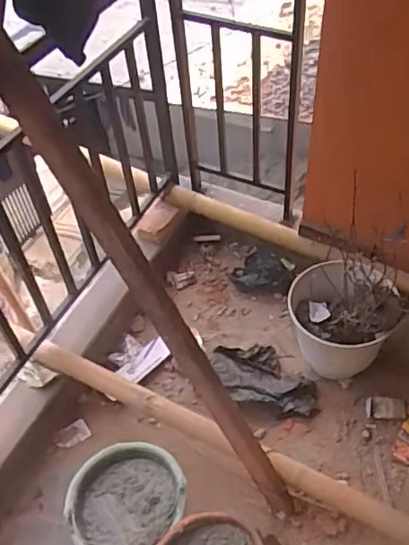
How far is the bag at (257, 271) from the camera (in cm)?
191.0
